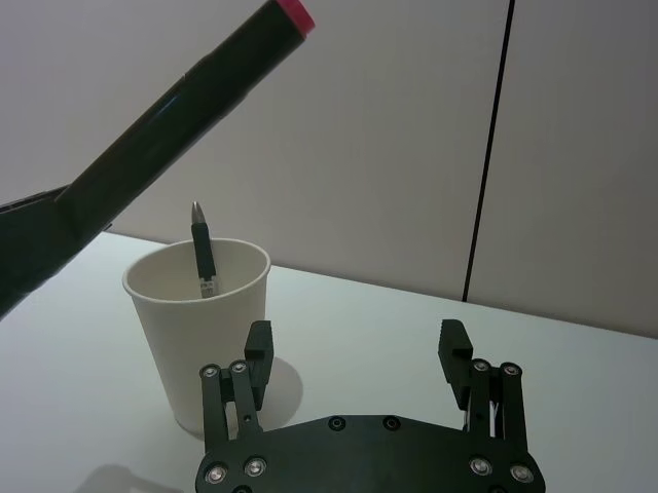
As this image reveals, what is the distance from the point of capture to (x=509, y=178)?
1.230 ft

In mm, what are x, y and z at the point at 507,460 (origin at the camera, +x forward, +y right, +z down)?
(114, 50, 61)

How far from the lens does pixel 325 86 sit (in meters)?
0.402

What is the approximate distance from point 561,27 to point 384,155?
0.586 ft

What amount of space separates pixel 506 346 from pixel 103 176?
35.6cm

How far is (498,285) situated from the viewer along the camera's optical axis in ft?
1.379

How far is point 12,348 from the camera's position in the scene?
351mm

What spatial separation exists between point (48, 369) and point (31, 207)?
0.919ft

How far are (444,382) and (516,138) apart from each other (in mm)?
223

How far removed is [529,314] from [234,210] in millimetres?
357

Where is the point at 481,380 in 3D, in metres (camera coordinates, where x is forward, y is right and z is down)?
(0.142, 0.053, 0.047)

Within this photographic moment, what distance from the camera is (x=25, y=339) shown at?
36.3 cm

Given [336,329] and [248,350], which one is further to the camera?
[336,329]

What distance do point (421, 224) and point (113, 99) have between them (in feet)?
1.335

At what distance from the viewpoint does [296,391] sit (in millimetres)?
311

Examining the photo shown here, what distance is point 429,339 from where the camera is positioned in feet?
1.231

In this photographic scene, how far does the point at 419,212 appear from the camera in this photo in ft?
1.374

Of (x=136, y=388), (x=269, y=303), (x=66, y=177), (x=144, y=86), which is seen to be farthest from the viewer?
(x=66, y=177)

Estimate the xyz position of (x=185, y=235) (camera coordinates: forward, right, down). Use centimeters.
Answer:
(54.9, -19.8, -1.5)

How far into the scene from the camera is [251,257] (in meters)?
0.282

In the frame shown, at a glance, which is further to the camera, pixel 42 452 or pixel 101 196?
pixel 42 452

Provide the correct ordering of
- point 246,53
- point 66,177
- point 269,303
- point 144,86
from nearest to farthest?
1. point 246,53
2. point 269,303
3. point 144,86
4. point 66,177

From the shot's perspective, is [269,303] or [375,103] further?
[269,303]
